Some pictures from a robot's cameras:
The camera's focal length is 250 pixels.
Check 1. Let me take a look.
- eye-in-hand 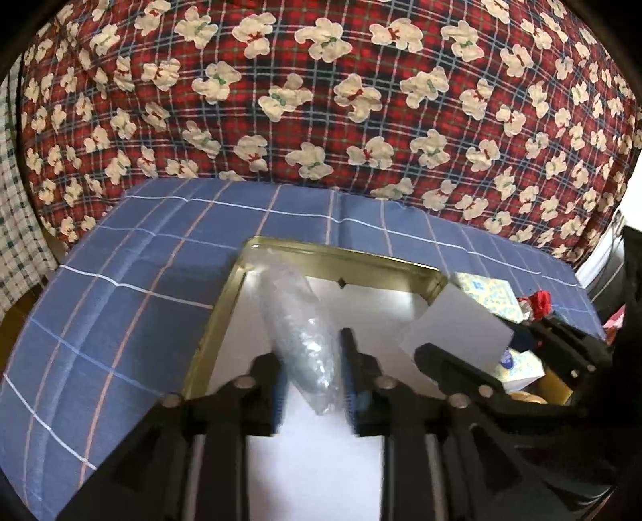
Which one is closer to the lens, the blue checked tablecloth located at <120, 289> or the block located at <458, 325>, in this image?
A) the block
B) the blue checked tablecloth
A)
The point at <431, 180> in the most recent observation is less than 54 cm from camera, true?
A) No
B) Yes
B)
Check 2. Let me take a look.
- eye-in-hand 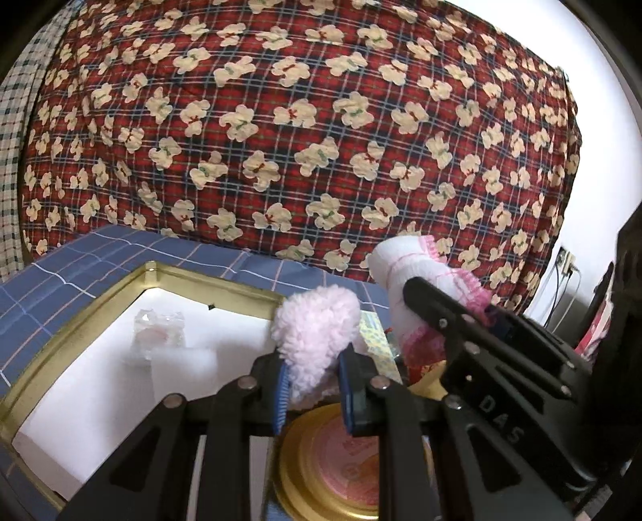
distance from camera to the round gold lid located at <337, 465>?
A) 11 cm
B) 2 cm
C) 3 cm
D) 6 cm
A)
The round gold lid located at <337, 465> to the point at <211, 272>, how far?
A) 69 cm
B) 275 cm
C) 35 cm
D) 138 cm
C)
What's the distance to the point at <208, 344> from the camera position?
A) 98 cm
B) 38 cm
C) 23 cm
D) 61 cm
C)
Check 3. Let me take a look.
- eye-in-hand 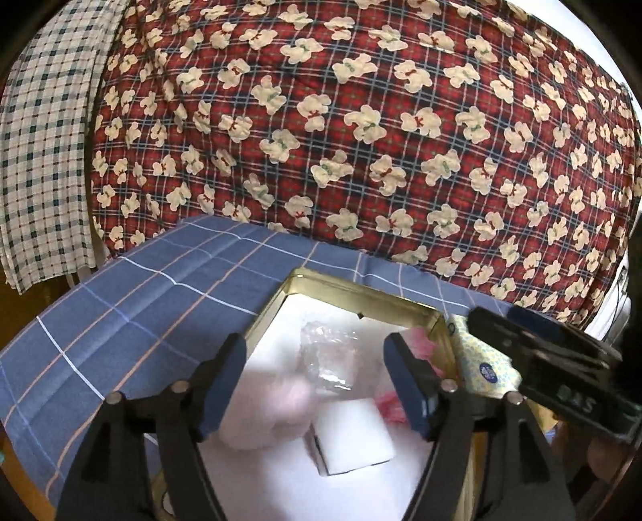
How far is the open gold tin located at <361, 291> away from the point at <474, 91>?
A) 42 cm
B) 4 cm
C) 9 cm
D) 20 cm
A)
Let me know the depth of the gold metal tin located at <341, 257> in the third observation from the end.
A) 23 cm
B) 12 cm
A)
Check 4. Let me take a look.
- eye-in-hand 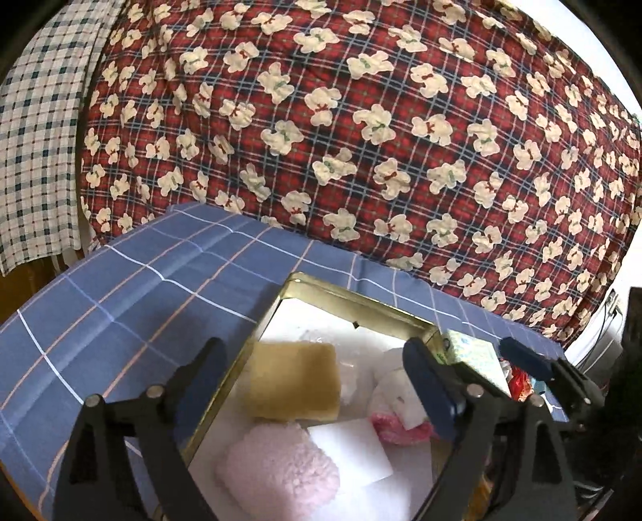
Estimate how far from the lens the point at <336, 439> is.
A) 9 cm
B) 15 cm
B)
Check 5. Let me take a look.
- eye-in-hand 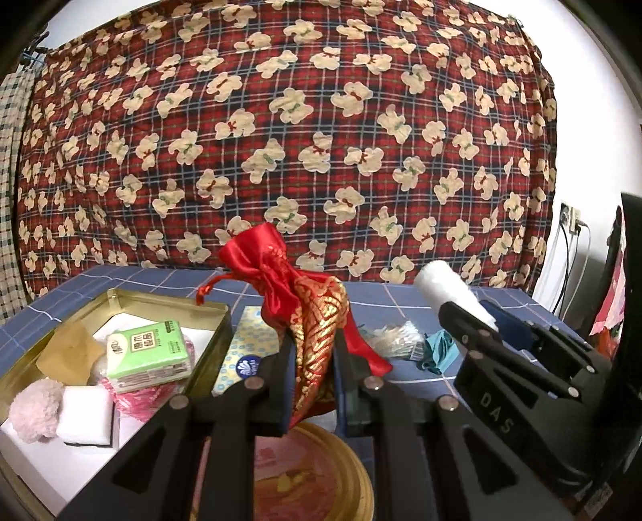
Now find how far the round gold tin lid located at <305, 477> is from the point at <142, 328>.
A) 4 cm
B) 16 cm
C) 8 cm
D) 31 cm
B)
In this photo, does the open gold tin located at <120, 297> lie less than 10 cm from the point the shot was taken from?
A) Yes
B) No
B)
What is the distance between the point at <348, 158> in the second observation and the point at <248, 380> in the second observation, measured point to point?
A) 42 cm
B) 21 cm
A)
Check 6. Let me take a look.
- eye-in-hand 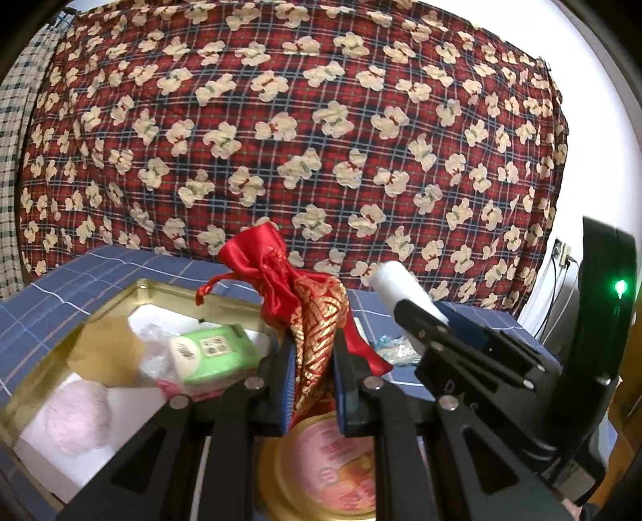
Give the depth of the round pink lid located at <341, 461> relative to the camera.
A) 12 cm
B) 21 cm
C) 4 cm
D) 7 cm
A)
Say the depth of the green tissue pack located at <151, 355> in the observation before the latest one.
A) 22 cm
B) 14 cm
B)
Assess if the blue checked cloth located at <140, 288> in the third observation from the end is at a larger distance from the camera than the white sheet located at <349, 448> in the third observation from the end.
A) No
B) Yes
B)
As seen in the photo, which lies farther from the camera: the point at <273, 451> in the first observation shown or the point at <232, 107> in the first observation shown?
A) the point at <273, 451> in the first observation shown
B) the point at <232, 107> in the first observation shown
B)
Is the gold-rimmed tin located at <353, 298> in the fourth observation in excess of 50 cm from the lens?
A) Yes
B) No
B)
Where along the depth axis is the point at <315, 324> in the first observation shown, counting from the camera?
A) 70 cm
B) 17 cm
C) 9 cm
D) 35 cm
C)
